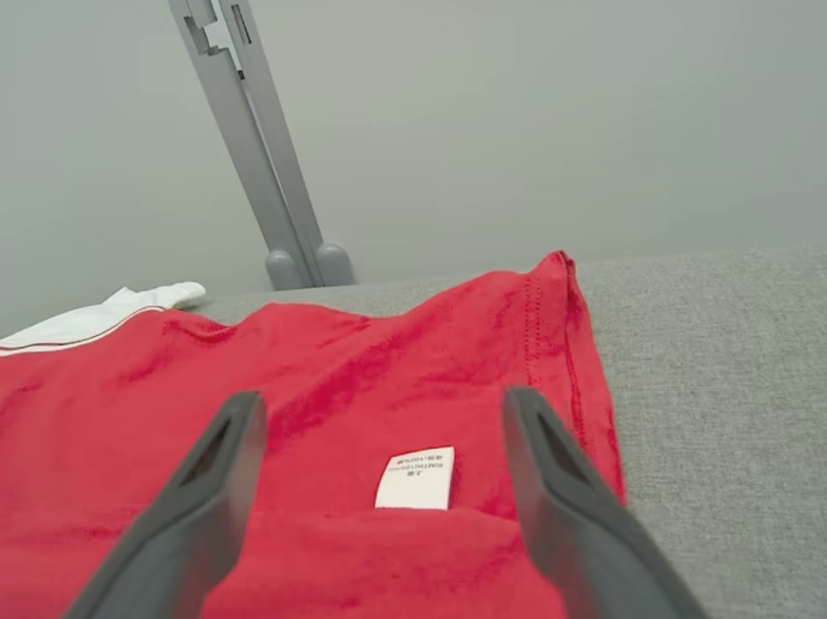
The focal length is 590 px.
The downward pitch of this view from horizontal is 33°.
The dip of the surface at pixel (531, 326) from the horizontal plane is 45°.
